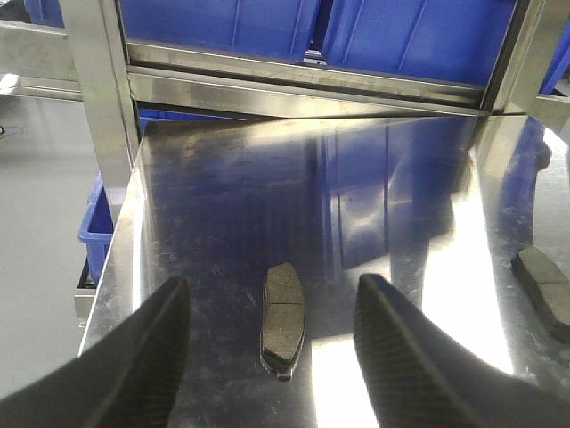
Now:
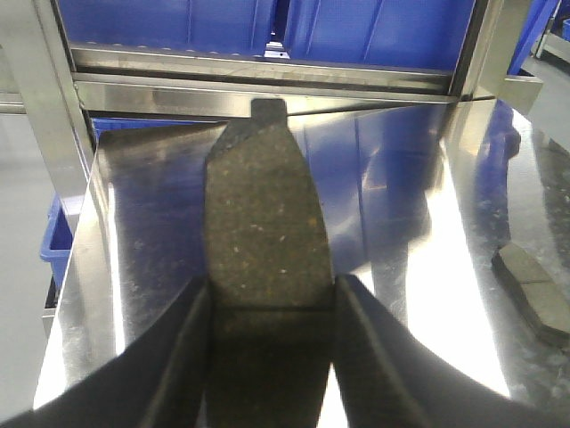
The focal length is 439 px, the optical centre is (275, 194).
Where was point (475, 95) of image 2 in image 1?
[506, 111]
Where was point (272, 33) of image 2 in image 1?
[312, 41]
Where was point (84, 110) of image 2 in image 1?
[133, 100]
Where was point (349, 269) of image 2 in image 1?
[369, 259]
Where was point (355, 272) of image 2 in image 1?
[376, 262]
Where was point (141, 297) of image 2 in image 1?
[178, 266]
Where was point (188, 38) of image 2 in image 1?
[232, 41]
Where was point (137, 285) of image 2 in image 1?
[175, 256]
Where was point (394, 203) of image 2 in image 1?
[420, 203]
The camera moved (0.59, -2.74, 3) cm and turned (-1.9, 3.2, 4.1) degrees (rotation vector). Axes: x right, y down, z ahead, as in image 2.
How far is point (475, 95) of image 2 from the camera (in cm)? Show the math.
Same point in image 1: (506, 111)
Lens distortion: small
Corrected for the turn = (506, 111) rotated by (1.9, -3.2, -4.1) degrees = (470, 83)
Shift in y = 83 - 95 = -12 px
Pixels from centre = 83 - 194 = -111 px
Depth = (focal length * move down - pixels from centre * move ahead) / shift = (439 * (-2.74) - (-111) * 3) / (-12) = (-1202.86 - (-333)) / (-12) = -869.86 / (-12) = 72.5 cm
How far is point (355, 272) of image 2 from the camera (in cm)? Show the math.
Same point in image 1: (376, 262)
Lens distortion: small
Corrected for the turn = (376, 262) rotated by (1.9, -3.2, -4.1) degrees = (354, 240)
Shift in y = 240 - 272 = -32 px
Pixels from centre = 240 - 194 = 46 px
Depth = (focal length * move down - pixels from centre * move ahead) / shift = (439 * (-2.74) - 46 * 3) / (-32) = (-1202.86 - 138) / (-32) = -1340.86 / (-32) = 41.9 cm
